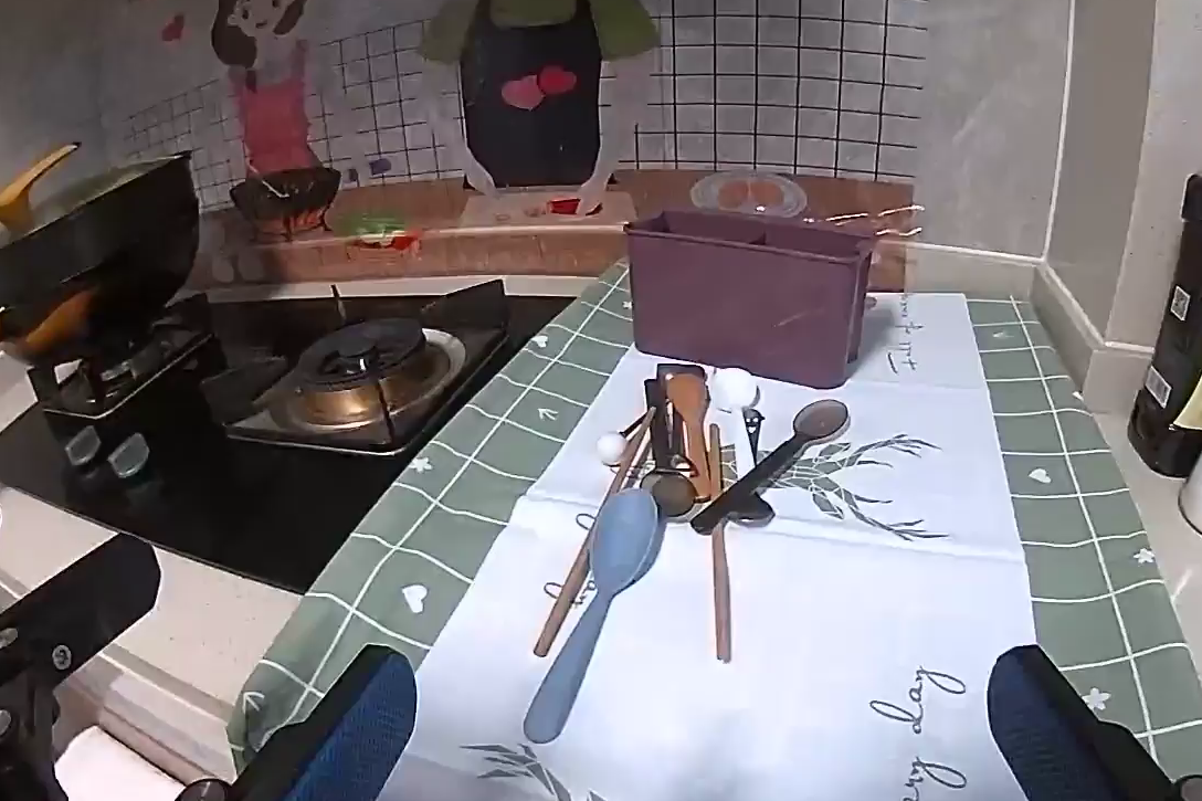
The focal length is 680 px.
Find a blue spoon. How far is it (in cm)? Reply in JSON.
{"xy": [628, 526], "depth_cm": 36.3}
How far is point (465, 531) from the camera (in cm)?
37.6
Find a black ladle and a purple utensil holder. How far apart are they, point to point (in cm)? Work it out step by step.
Black ladle: pixel (818, 421), depth ≈ 46.6 cm
Purple utensil holder: pixel (733, 291), depth ≈ 50.0 cm
Difference across the image ≈ 11.4 cm
Depth difference = 50.0 - 46.6 = 3.4 cm
Total distance = sqrt(difference across the image^2 + depth difference^2) = sqrt(11.4^2 + 3.4^2) = 11.9 cm
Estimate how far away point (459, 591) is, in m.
0.343
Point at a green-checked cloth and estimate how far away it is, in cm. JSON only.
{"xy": [1100, 600], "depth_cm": 31.6}
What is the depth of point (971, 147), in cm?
58.2
